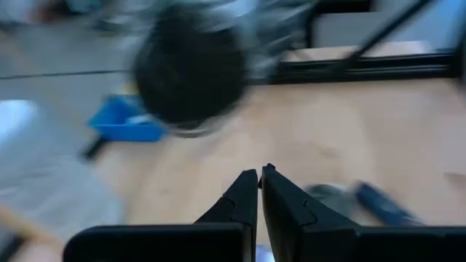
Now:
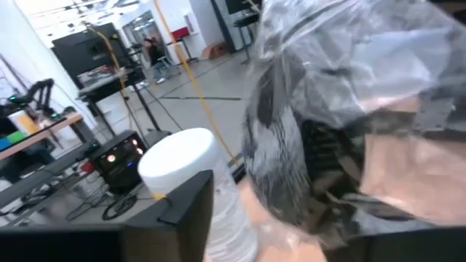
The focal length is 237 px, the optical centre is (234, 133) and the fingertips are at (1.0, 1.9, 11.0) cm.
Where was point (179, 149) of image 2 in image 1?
out of view
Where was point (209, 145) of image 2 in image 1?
[23, 122]
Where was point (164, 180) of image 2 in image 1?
out of view
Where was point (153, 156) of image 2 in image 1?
out of view
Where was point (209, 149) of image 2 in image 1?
[22, 127]
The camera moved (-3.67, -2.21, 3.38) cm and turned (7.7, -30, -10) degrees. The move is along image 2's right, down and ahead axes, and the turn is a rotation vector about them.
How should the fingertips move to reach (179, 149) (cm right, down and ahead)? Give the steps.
Match in image 1: out of view, so can't triangulate
Depth ≈ 30.5 cm
Right of the camera = (x - centre x) * depth / focal length = (179 - 234) * 30.5 / 237 = -7.1 cm
Down from the camera = (y - centre y) * depth / focal length = (149 - 133) * 30.5 / 237 = 2.1 cm
Offset = (right, down, depth) - fingertips = (-7.1, 2.1, 30.5) - (1.0, 1.9, 11.0) = (-8.1, 0.2, 19.5) cm
If I closed now, would that point be between the fingertips? no
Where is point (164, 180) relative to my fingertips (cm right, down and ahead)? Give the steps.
Match in image 1: out of view, so can't triangulate
Depth ≈ 27.2 cm
Right of the camera ≈ -8.2 cm
Down from the camera ≈ 5.4 cm
Offset = (right, down, depth) - fingertips = (-8.2, 5.4, 27.2) - (1.0, 1.9, 11.0) = (-9.2, 3.5, 16.2) cm
If I closed now, would that point be between the fingertips? no
